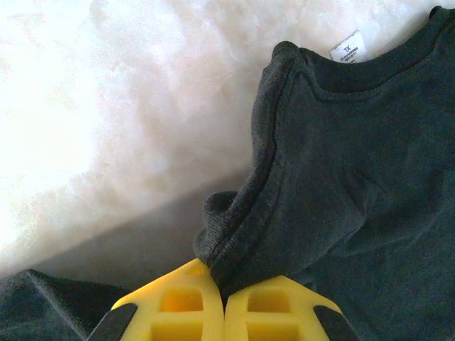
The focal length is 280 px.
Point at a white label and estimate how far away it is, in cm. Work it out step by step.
Position in the image: (350, 51)
Endpoints: (343, 41), (358, 62)
Apparent span = sqrt((358 - 343)^2 + (62 - 41)^2) = 26 px
Real span: about 1.9 cm
Depth = focal length * real span / apparent span = 280 * 1.9 / 26 = 20.5 cm
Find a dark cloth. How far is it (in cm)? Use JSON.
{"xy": [350, 187], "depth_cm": 20.8}
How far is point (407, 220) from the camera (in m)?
0.233
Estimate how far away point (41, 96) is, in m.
0.139
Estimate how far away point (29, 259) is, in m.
0.147
